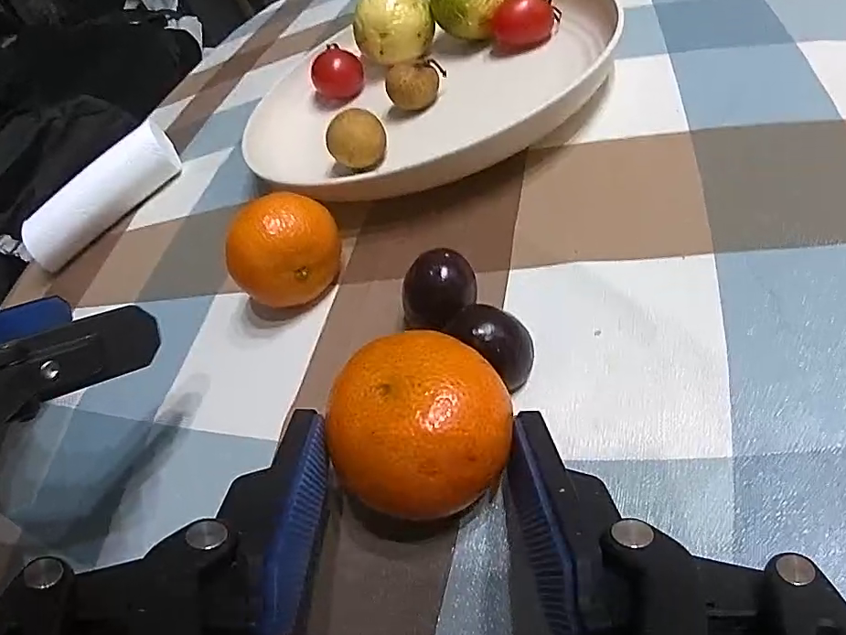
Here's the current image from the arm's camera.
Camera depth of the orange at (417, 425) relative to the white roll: closer.
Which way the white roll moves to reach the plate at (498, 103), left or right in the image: right.
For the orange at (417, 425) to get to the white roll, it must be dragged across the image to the left.
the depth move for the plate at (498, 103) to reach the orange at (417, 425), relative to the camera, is closer
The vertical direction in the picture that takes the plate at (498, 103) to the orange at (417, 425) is down.
